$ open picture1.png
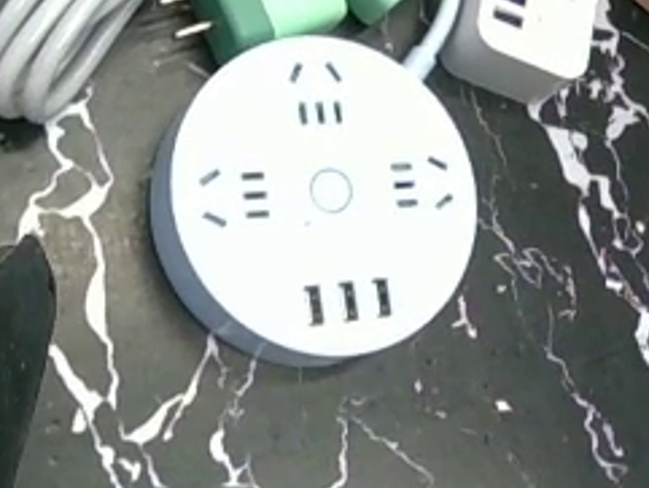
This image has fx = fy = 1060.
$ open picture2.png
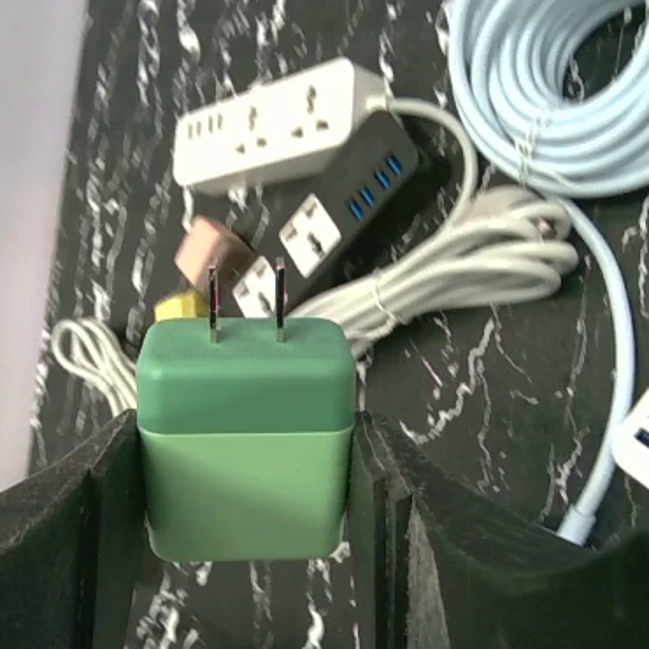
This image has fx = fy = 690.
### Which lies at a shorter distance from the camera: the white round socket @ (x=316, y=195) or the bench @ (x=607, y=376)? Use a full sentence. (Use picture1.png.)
Out of the white round socket @ (x=316, y=195) and the bench @ (x=607, y=376), closest to the camera is the white round socket.

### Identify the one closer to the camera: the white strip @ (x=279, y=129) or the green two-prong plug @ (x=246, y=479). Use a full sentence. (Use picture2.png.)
Comparing the white strip @ (x=279, y=129) with the green two-prong plug @ (x=246, y=479), the nearer to the camera is the green two-prong plug.

